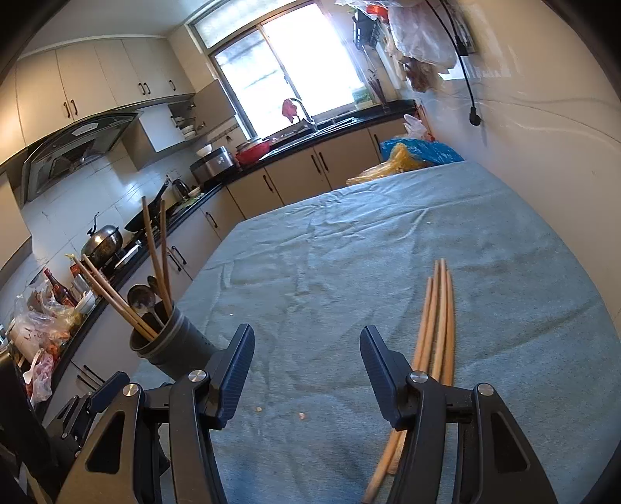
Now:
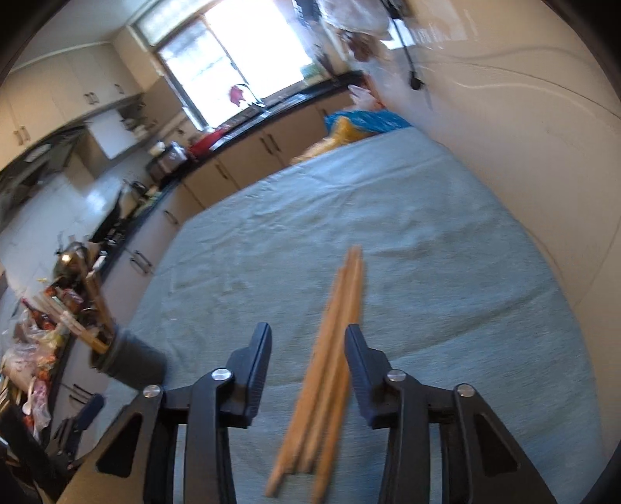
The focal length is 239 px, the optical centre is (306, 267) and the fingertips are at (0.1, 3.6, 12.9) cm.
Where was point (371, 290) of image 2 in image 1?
[461, 298]
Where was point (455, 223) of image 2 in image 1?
[524, 248]
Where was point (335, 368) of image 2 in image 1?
[439, 366]
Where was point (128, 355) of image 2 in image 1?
[183, 344]
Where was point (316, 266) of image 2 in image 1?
[403, 275]
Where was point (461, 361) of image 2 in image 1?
[540, 358]
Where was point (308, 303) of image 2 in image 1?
[400, 307]
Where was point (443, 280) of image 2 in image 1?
[519, 293]
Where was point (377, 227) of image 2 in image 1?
[456, 245]
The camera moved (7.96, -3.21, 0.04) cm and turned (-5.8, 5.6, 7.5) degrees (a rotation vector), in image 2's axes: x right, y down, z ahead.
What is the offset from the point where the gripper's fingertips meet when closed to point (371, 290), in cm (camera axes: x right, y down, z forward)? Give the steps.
Same point in image 1: (461, 298)
Lens distortion: too large to triangulate
Depth by eye ≈ 22.9 cm
Right of the camera ≈ 6.5 cm
Down from the camera ≈ 2.3 cm
From the fingertips = (right, down, depth) - fingertips = (6.5, 2.3, 22.9) - (0.1, 3.6, 12.9) = (6.4, -1.3, 10.0) cm
Is that point where the fingertips would close? no
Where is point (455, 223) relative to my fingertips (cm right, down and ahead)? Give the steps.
Same point in image 1: (524, 248)
Lens distortion: too large to triangulate
Depth by eye ≈ 23.0 cm
Right of the camera ≈ 17.1 cm
Down from the camera ≈ -5.0 cm
From the fingertips = (right, down, depth) - fingertips = (17.1, -5.0, 23.0) - (0.1, 3.6, 12.9) = (17.0, -8.6, 10.1) cm
Is that point where the fingertips would close? no
